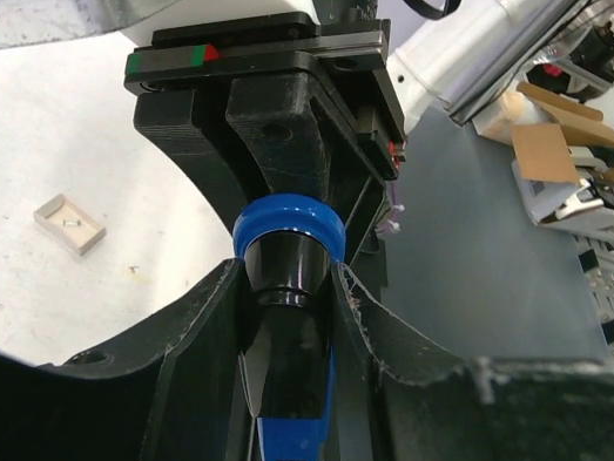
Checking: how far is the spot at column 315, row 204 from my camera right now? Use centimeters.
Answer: 14.6 cm
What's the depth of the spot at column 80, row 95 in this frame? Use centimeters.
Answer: 48.5 cm
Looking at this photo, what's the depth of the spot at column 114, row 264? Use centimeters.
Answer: 41.3 cm
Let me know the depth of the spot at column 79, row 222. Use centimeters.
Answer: 41.5 cm
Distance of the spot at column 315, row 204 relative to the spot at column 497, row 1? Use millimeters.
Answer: 331 mm
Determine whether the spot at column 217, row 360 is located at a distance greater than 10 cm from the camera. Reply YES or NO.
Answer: NO
